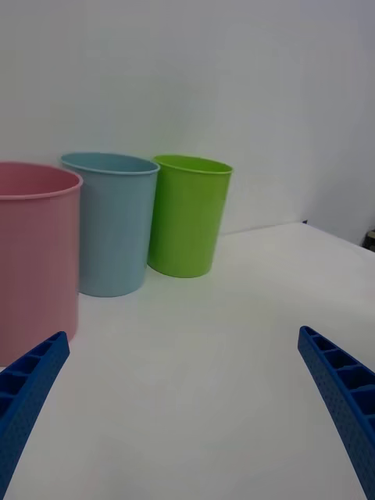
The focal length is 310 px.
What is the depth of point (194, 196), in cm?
55.8
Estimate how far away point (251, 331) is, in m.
0.503
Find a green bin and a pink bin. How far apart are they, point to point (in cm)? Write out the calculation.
Green bin: at (189, 201), depth ≈ 56.3 cm
Pink bin: at (39, 217), depth ≈ 31.3 cm
Difference in the image plane ≈ 16.6 cm
Depth difference = 56.3 − 31.3 = 25.0 cm
Straight-line distance = √(difference in the image plane² + depth difference²) = √(16.6² + 25.0²) = 30.0 cm
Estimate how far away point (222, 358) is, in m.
0.437
